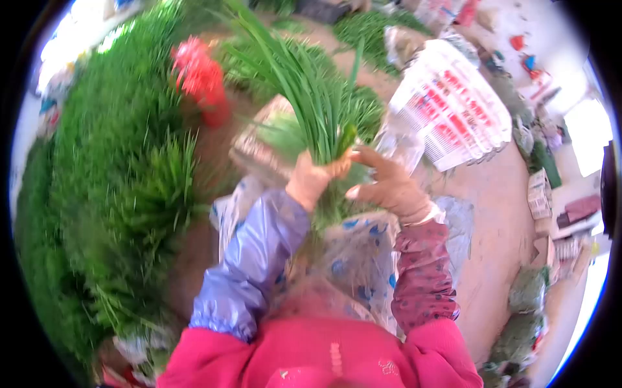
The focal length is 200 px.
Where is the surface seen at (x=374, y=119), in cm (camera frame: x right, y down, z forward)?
(34.7, -39.7, 103.8)

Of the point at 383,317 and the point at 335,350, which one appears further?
the point at 383,317

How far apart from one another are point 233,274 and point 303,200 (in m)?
0.164

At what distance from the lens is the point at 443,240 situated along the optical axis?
0.826 ft

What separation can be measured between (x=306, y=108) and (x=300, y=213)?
15.8 cm

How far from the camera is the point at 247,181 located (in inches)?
23.49

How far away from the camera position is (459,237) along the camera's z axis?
103.0cm

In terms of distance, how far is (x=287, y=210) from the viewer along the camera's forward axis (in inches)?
11.97

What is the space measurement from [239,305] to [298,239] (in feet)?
0.468

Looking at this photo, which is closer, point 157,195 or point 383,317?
point 383,317

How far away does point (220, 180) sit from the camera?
2.867ft

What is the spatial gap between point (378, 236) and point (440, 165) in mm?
942

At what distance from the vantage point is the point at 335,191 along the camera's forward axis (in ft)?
1.231

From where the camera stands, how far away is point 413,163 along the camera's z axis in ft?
3.542

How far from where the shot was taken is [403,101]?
1018mm

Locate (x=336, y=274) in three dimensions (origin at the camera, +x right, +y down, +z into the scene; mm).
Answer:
(59, 219, 477)

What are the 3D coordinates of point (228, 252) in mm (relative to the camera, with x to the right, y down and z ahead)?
(-139, 103, 296)

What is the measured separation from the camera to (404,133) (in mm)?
1066

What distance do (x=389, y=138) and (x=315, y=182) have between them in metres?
0.878

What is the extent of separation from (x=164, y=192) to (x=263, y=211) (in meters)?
0.394

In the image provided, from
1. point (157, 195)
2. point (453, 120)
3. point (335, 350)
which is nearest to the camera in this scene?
point (335, 350)

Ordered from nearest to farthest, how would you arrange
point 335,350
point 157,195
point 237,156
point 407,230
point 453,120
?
point 335,350
point 407,230
point 157,195
point 237,156
point 453,120

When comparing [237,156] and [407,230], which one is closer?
[407,230]
